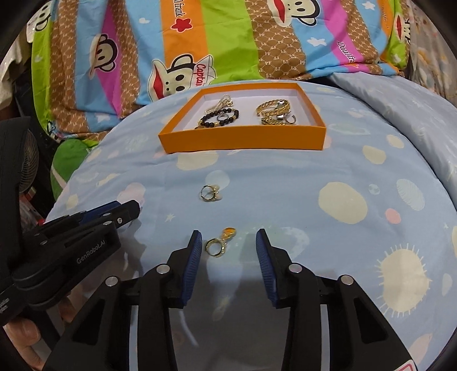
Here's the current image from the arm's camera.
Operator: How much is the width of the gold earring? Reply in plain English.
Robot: It measures about 20 millimeters.
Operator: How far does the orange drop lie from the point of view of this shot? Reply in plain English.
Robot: Looks like 132 millimeters.
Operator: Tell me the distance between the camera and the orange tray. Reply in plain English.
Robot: Roughly 199 millimeters.
